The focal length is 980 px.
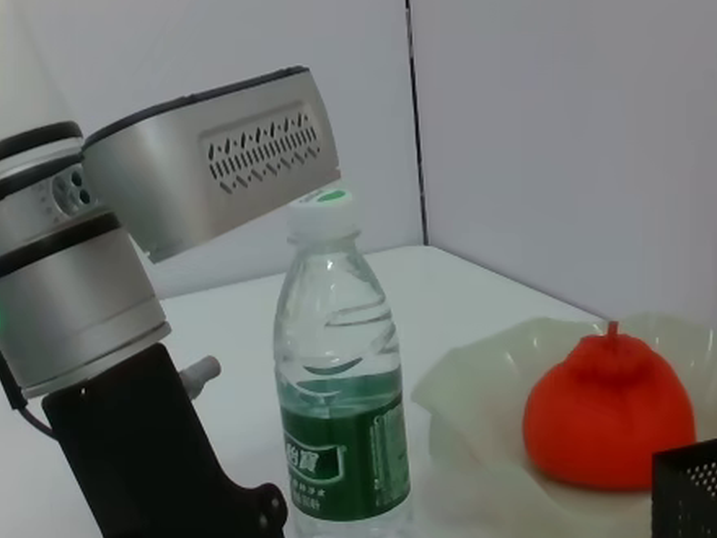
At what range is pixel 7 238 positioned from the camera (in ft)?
1.025

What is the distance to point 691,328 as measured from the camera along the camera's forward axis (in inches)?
22.83

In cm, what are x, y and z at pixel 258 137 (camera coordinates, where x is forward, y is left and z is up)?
(31.9, 3.2, 4.3)

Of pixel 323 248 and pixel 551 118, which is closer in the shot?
pixel 323 248

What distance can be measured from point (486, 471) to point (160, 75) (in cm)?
54.1

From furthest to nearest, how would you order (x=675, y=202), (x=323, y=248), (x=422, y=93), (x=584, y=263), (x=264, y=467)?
(x=422, y=93), (x=584, y=263), (x=675, y=202), (x=264, y=467), (x=323, y=248)

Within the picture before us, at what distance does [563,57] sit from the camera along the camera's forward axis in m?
0.737

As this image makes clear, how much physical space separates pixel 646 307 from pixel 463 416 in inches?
9.30

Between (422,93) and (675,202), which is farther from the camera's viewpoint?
(422,93)

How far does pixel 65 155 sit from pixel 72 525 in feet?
0.929

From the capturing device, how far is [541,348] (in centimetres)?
58.9

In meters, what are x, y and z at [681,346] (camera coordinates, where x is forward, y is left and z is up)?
(0.579, -0.186, -0.045)

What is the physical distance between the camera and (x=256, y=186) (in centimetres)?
31.5

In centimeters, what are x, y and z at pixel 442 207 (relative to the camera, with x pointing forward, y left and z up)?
(95.8, -8.1, 5.9)

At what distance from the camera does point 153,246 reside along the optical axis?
298 mm

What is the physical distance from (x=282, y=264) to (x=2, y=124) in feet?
2.104

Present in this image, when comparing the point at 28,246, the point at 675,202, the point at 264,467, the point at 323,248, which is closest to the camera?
the point at 28,246

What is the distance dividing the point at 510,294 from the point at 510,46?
0.661ft

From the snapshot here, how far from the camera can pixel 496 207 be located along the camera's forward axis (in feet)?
2.851

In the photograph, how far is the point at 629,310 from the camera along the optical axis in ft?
2.379

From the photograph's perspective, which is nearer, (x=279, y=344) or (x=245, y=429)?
(x=279, y=344)

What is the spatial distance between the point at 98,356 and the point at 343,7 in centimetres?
65.0

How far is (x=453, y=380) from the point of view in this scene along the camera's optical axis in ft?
1.784
